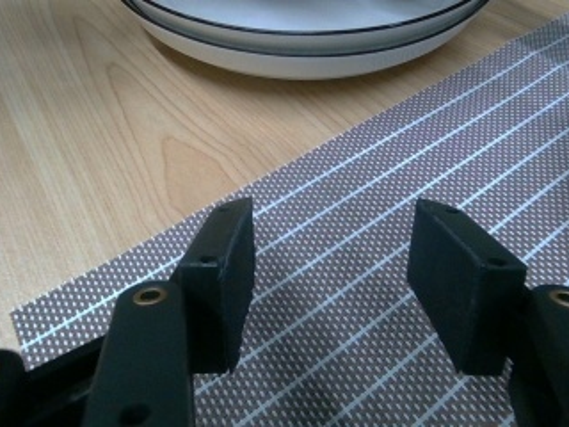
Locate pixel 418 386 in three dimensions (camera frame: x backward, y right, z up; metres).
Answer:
(-0.100, 0.035, -0.045)

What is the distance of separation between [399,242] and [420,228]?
3.5 centimetres

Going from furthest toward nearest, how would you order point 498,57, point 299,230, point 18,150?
point 498,57, point 18,150, point 299,230

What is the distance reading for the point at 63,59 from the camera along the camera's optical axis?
0.185 meters

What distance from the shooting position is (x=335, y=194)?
13.5 cm

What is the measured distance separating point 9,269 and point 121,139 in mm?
60

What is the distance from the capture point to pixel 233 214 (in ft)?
0.293

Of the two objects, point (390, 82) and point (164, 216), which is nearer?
point (164, 216)

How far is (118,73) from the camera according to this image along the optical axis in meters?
0.177

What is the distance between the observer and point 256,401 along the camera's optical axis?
10.0cm

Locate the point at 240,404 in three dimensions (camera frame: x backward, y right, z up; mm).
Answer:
(-99, -11, -49)

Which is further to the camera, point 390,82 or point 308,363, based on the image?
point 390,82

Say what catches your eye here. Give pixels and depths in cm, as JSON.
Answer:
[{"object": "striped grey placemat", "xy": [381, 178], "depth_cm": 13.9}]

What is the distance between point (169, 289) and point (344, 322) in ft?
0.191

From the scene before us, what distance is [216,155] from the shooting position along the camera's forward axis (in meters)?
0.148

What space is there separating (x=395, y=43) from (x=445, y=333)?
9.9 cm

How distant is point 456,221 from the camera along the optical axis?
8.1 cm

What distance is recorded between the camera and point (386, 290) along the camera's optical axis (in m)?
0.115
